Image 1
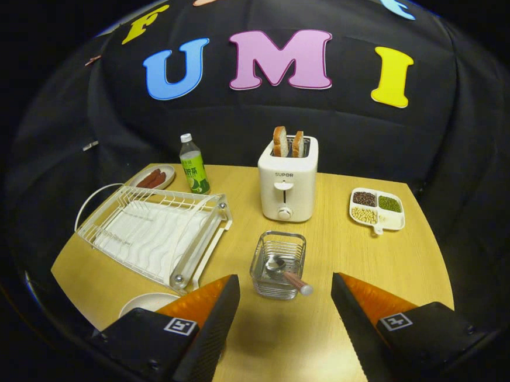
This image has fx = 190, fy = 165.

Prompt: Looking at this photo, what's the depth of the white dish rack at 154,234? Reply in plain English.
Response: Approximately 43.0 cm.

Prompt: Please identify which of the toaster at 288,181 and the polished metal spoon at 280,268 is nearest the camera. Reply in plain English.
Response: The polished metal spoon.

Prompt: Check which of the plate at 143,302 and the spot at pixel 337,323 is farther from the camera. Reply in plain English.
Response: The plate at 143,302, by depth.

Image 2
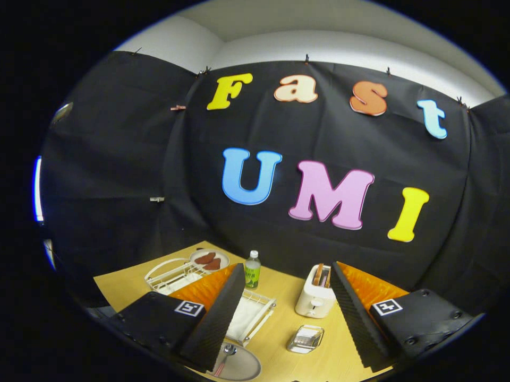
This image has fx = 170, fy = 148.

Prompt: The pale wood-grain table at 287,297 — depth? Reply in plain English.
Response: Roughly 55.3 cm.

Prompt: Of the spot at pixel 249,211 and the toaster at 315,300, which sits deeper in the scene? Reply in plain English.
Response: That's the spot at pixel 249,211.

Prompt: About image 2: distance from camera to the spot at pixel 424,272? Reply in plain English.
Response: Depth: 49.6 cm.

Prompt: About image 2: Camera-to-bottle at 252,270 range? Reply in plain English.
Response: Roughly 56.7 cm.

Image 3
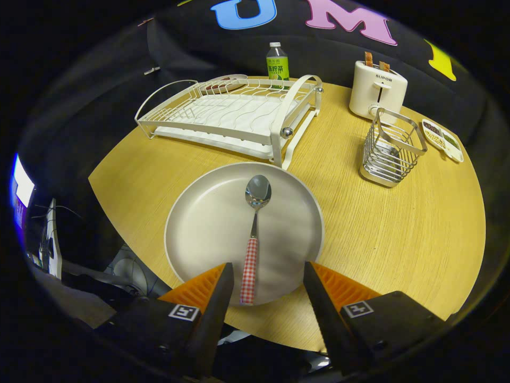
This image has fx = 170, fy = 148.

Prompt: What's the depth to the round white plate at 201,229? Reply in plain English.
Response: It's roughly 22.1 cm from the lens.

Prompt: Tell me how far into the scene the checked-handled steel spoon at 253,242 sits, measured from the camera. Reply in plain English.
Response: I'd estimate 18.6 cm.

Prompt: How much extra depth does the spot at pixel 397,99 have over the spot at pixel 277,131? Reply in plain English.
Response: The spot at pixel 397,99 sits 3.4 cm further back.

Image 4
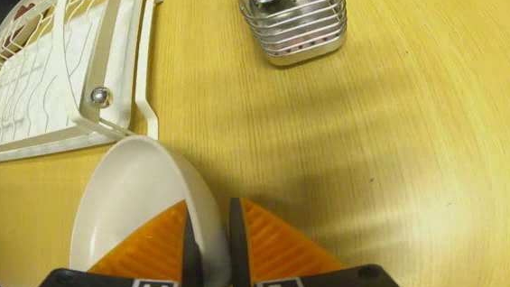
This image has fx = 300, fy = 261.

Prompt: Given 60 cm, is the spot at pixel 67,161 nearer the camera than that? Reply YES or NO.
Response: YES

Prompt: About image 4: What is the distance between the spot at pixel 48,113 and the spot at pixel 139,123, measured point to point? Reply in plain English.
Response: Best guess: 16.4 cm.

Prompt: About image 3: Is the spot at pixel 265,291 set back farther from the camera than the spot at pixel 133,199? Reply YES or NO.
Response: NO

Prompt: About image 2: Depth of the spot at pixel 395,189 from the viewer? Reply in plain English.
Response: Maybe 58.9 cm.

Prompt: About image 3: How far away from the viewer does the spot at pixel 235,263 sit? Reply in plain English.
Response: Maybe 18.6 cm.

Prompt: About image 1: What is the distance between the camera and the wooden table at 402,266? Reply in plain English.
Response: Somewhere near 26.8 cm.

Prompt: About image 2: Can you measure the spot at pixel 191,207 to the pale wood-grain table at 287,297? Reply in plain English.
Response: It comes to 80.2 cm.

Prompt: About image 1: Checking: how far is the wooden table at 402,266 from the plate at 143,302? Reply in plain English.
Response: They're about 51.6 cm apart.

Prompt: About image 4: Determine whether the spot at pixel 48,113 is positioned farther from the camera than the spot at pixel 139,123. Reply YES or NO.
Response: YES

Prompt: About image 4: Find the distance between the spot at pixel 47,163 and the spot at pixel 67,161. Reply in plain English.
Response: Just about 4.0 cm.

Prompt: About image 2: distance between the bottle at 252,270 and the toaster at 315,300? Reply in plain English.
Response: Around 25.5 cm, point to point.

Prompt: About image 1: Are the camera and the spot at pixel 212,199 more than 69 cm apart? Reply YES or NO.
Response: NO

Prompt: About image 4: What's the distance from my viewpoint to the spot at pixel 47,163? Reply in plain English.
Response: 28.5 cm from the camera.

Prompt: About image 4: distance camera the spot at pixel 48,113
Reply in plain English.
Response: 30.6 cm or so.

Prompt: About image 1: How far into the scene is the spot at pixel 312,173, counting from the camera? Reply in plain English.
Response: It's about 35.7 cm away.

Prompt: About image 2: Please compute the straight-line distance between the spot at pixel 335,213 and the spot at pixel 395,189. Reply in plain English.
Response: approx 32.1 cm

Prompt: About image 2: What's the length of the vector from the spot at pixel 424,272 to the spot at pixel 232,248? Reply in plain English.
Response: ~113.1 cm

